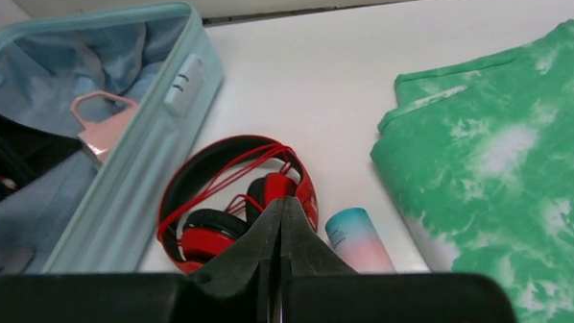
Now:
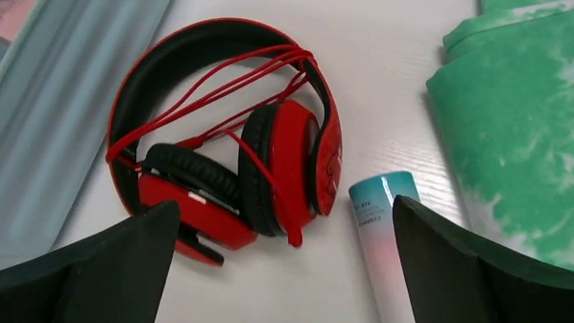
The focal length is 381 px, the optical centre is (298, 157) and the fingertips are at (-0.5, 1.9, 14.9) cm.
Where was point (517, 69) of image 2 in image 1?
[423, 134]
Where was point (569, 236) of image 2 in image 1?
[476, 229]
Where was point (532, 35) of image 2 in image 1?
[428, 113]
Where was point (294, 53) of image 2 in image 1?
[278, 148]
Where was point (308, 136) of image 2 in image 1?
[288, 189]
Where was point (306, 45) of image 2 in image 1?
[287, 143]
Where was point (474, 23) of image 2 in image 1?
[393, 113]
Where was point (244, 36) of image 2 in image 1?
[247, 144]
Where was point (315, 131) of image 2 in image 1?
[294, 188]
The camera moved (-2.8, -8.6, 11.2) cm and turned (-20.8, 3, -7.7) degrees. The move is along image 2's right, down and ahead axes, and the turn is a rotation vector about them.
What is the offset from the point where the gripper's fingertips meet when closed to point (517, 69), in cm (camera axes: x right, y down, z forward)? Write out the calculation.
Match in image 1: (423, 134)
Lens distortion: small
Corrected for the turn = (423, 134) rotated by (20.8, -3, 7.7) degrees = (423, 5)
Parallax in x = 423 - 517 = -94 px
Pixels from centre = 423 - 298 = 125 px
Depth = (focal length * move right - pixels from centre * move ahead) / parallax = (381 * (-2.8) - 125 * 11.2) / (-94) = (-1066.8 - 1400) / (-94) = -2466.8 / (-94) = 26.2 cm
Right of the camera ~ 15.2 cm
Down from the camera ~ -6.1 cm
From the fingertips = (right, down, depth) - fingertips = (15.2, -6.1, 26.2) - (-0.5, 1.9, 14.9) = (15.7, -8.0, 11.3) cm
Between the fingers? no
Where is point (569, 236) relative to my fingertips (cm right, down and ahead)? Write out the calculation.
Match in image 1: (476, 229)
Lens distortion: small
Corrected for the turn = (476, 229) rotated by (20.8, -3, 7.7) degrees = (449, 111)
Parallax in y = 111 - 236 = -125 px
Pixels from centre = 111 - 157 = -46 px
Depth = (focal length * move down - pixels from centre * move ahead) / parallax = (381 * (-8.6) - (-46) * 11.2) / (-125) = (-3276.6 - (-515.2)) / (-125) = -2761.4 / (-125) = 22.1 cm
Right of the camera ~ 16.0 cm
Down from the camera ~ 4.6 cm
From the fingertips = (right, down, depth) - fingertips = (16.0, 4.6, 22.1) - (-0.5, 1.9, 14.9) = (16.5, 2.7, 7.2) cm
Between the fingers? no
